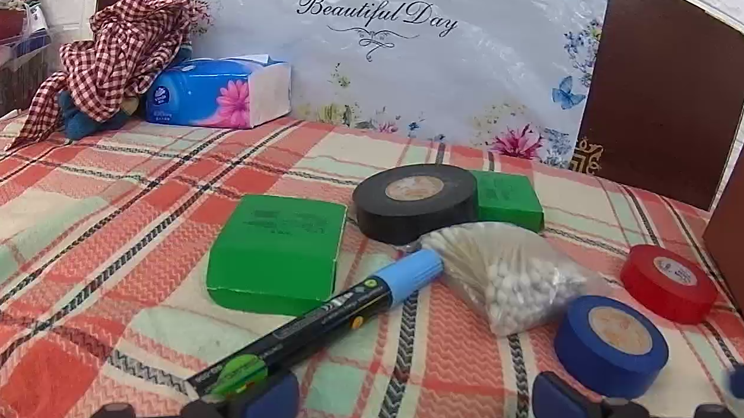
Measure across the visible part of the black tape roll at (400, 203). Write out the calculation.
Physical size: about 7.6 cm
Opposite edges: (357, 220), (476, 180)
Apparent size = sqrt((476 - 357)^2 + (220 - 180)^2) = 126 px
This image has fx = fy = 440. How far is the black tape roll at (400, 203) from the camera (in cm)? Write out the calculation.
Depth = focal length * physical size / apparent size = 440 * 7.6 / 126 = 26.5 cm
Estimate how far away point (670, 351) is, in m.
0.213
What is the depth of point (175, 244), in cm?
21.5
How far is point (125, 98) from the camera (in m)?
0.344
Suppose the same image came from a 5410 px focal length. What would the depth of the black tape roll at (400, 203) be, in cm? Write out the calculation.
Depth = focal length * physical size / apparent size = 5410 * 7.6 / 126 = 326.3 cm
